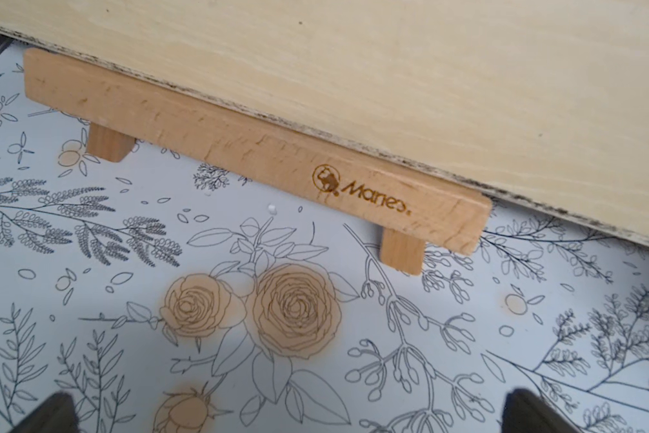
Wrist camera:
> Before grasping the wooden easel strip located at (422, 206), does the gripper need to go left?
No
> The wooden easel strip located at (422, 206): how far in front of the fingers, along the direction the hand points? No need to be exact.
Roughly 7 cm
